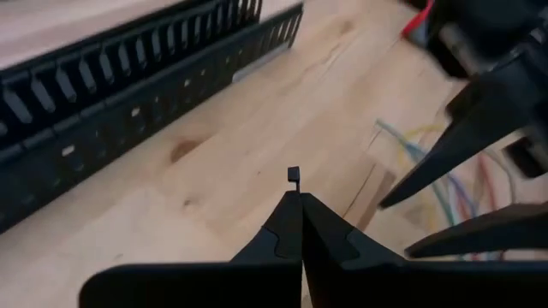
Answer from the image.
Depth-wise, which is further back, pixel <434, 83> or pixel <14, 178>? pixel <434, 83>
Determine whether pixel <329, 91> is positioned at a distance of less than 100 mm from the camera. no
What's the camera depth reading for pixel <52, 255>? 147 mm
